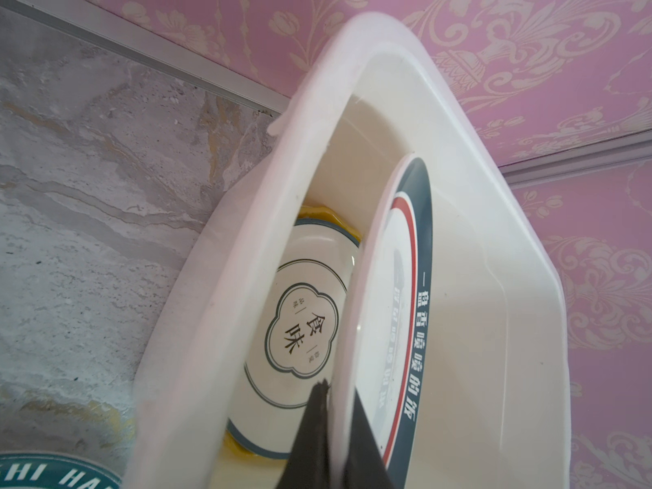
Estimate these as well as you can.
Sideways and up-down adjustment to point the claw at the plastic bin at pixel [375, 107]?
(A) 0.8 inches to the right; 3.2 inches up (B) 0.8 inches to the left; 3.2 inches up (C) 0.8 inches to the left; 3.2 inches down (D) 0.8 inches to the right; 3.2 inches down
A
In gripper-forward terms, how far away is the plastic bin at pixel [375, 107] from the tips?
(A) 13.4 inches (B) 3.9 inches (C) 25.0 inches (D) 7.2 inches
B
Say how far the tool tip is from the plate at pixel [294, 343].
(A) 12.4 inches (B) 5.8 inches
B
